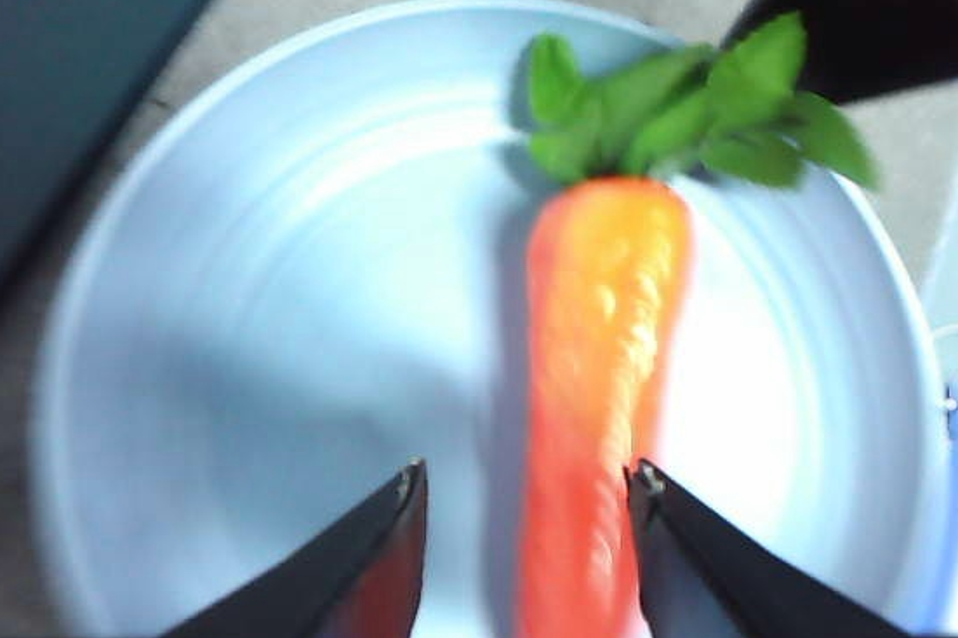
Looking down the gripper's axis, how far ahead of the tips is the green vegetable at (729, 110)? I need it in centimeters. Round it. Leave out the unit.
12
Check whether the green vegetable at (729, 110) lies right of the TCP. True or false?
true
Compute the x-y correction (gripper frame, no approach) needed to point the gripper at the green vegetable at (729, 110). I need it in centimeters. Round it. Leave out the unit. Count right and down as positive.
(6, -5)
